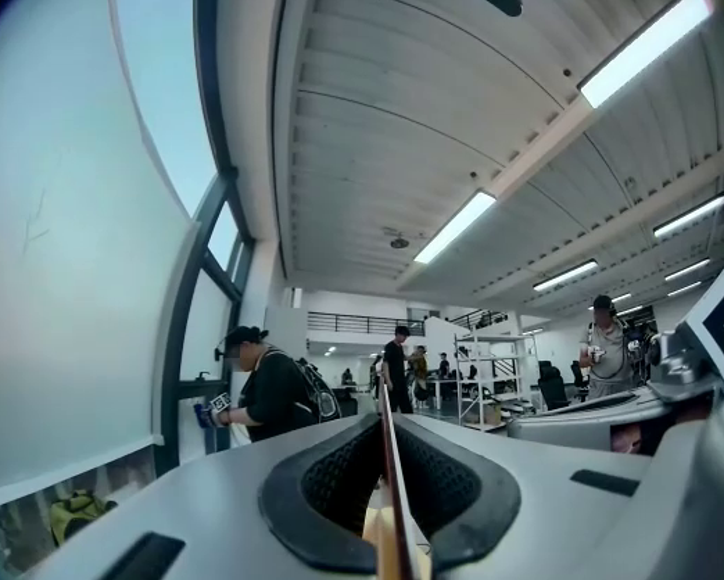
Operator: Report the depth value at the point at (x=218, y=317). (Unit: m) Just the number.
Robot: 1.580
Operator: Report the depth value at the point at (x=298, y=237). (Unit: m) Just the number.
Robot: 2.693
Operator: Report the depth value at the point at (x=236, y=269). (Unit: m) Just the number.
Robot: 2.019
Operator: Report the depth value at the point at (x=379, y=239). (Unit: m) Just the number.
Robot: 2.696
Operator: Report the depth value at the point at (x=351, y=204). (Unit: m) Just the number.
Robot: 2.157
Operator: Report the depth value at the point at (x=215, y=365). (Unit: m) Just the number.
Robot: 1.499
